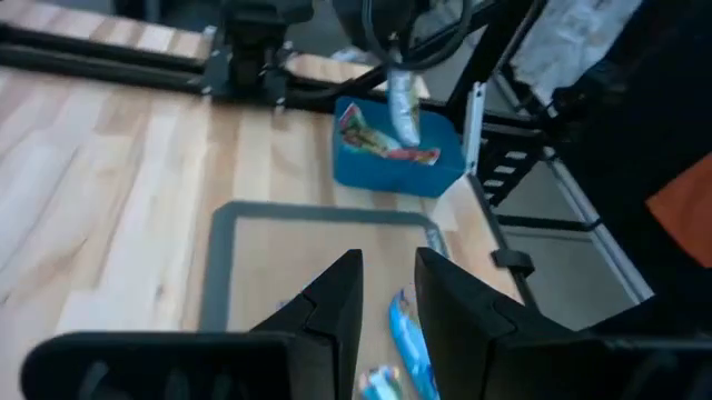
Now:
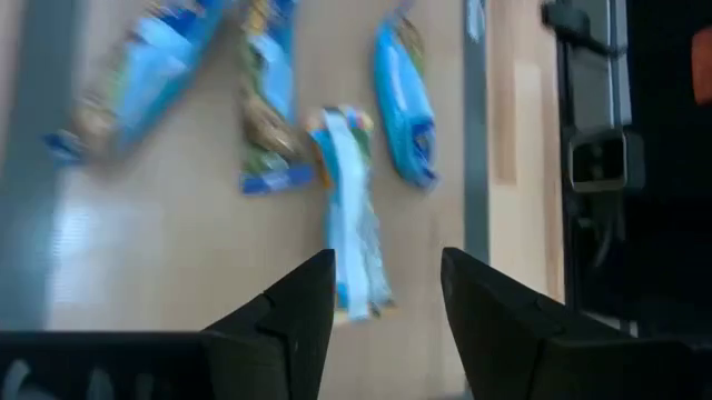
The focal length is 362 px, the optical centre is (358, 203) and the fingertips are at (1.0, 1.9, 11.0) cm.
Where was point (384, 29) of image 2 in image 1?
[392, 306]
